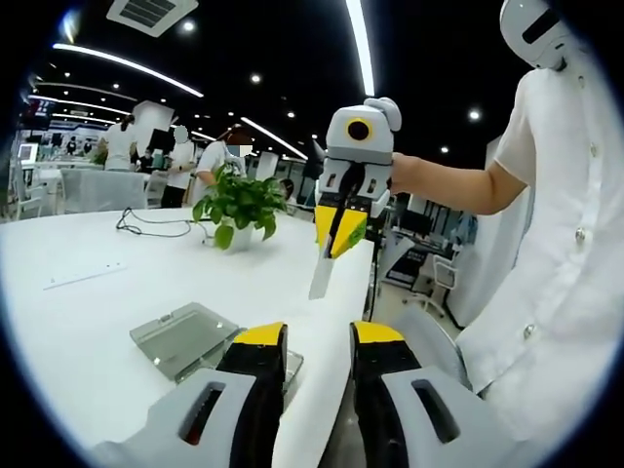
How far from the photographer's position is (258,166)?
16.819ft

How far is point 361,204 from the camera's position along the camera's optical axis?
0.19 meters

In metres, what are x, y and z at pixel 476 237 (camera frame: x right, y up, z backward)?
(2.059, -0.058, -2.072)

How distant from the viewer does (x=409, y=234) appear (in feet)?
10.66

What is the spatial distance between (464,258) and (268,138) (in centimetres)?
530.3

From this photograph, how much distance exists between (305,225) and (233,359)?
5.503ft

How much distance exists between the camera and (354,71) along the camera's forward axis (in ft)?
7.65

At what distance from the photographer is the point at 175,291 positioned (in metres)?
0.38

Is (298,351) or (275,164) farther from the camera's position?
(275,164)

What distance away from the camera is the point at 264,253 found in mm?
812

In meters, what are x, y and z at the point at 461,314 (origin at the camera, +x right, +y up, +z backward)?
(1.773, -0.998, -1.913)

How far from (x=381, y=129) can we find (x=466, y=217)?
281.3 cm

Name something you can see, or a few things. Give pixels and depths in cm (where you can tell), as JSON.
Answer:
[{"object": "box", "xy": [183, 336], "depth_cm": 24.4}, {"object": "divider", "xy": [321, 279]}]

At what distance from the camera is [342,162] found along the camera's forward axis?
0.23m

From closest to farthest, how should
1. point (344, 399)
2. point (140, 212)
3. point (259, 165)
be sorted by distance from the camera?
1. point (344, 399)
2. point (140, 212)
3. point (259, 165)

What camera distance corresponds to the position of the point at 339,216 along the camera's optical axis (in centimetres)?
19.0

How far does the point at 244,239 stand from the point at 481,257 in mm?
2510

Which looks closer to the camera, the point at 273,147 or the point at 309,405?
the point at 309,405
